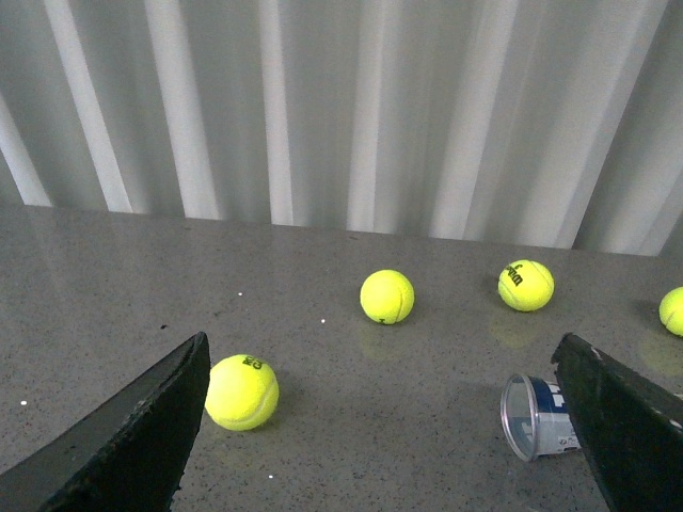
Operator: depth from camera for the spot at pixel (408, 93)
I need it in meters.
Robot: About 0.618 meters
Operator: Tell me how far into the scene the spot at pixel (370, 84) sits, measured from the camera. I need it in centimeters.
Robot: About 60.7 centimeters
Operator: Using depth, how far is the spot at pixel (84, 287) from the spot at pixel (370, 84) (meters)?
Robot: About 0.482 meters
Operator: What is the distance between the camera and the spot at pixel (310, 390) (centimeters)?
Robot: About 43.6 centimeters
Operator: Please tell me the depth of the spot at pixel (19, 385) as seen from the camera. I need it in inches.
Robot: About 16.6 inches
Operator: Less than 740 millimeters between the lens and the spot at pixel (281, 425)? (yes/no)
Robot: Yes
